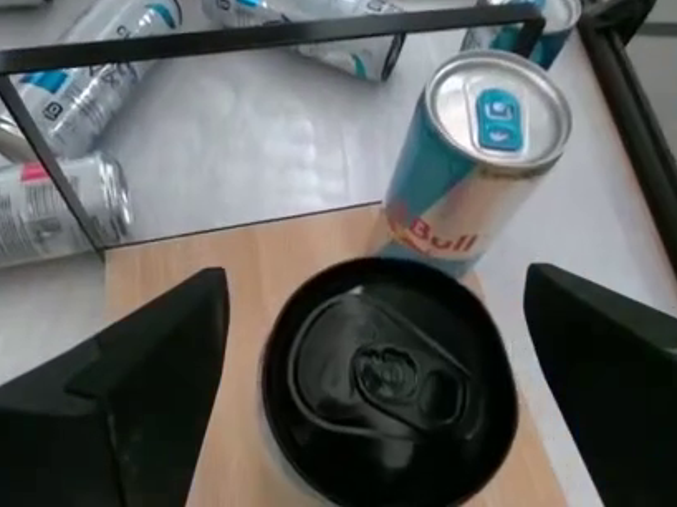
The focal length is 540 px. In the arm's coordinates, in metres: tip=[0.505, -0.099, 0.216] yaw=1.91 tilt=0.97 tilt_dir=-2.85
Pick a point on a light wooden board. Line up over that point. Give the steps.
Light wooden board: pixel (270, 255)
Spot straight below the gripper: (358, 344)
Gap right in the image ≈ -0.026 m
Gap up in the image ≈ 0.099 m
Image right, in the arm's axes = (cos(yaw), sin(yaw)) = (cos(1.91), sin(1.91)) = (-0.333, 0.943)
Image up, in the arm's axes = (-sin(yaw), cos(yaw)) = (-0.943, -0.333)
Move = gap right × image right + gap up × image up = -0.026 × (-0.333, 0.943) + 0.099 × (-0.943, -0.333) = (-0.085, -0.057) m
New position = tip + move = (0.505, -0.099) + (-0.085, -0.057) = (0.420, -0.156) m
Length of the move = √((-0.085)² + (-0.057)²) = 0.102 m
Lined up before the move (within 0.02 m)? 0.102 ≥ 0.02, so no
